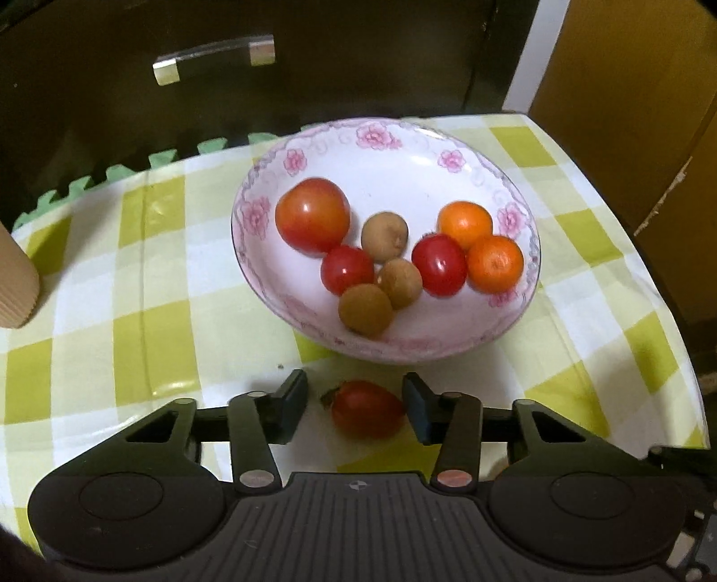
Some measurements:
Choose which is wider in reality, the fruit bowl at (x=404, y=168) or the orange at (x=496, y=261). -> The fruit bowl.
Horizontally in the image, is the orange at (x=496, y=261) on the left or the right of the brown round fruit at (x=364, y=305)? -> Right.
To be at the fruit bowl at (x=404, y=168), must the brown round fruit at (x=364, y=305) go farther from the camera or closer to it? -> Farther.
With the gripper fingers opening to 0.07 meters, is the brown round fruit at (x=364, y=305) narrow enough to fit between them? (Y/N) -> Y.
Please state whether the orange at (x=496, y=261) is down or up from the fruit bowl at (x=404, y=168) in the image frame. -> Down.
